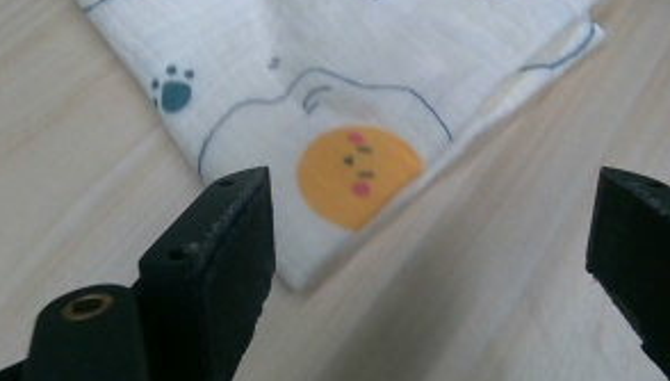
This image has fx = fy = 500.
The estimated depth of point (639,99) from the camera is 16.2 cm.
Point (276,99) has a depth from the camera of 15.4 cm.
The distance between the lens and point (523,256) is 14.6 cm.
